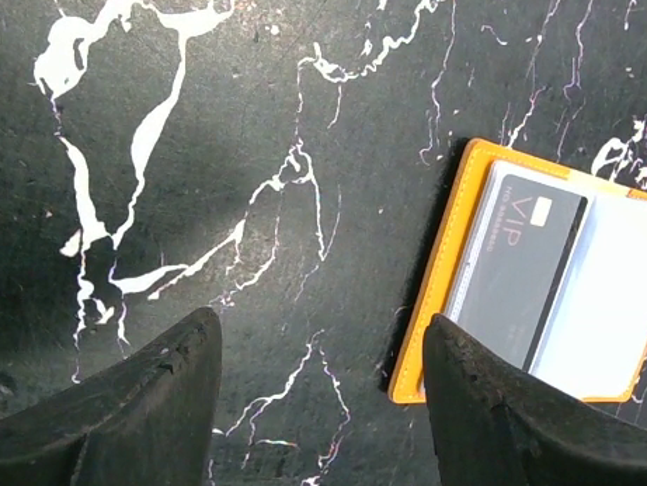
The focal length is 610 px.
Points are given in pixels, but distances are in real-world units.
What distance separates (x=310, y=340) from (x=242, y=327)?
1.07 inches

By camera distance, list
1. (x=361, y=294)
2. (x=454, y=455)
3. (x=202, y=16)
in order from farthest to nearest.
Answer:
1. (x=361, y=294)
2. (x=202, y=16)
3. (x=454, y=455)

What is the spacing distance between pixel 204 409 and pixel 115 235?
2.58 inches

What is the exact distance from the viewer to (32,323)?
0.549 feet

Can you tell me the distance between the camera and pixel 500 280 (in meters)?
0.23

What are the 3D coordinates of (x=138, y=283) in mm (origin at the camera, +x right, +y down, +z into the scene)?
(-54, 12, 178)

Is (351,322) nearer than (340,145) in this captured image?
No

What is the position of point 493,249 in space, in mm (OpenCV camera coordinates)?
(64, 2, 227)

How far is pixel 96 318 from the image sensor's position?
17.5cm

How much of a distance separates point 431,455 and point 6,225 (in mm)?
192

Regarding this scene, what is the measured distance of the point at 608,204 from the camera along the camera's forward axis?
255 millimetres

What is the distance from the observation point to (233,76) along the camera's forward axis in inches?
6.86

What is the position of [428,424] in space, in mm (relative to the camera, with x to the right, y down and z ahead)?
(44, 77, 254)

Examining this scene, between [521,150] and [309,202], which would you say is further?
[521,150]

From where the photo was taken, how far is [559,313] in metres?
0.26

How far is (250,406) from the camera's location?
20.9cm

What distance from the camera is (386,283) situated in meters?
0.22

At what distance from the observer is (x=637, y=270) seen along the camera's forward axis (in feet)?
0.90

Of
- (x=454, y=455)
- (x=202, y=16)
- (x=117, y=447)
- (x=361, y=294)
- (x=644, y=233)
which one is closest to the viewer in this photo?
(x=117, y=447)

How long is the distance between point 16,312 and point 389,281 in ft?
0.40

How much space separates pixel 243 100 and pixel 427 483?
0.607 ft

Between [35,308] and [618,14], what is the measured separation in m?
0.23

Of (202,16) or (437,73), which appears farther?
(437,73)
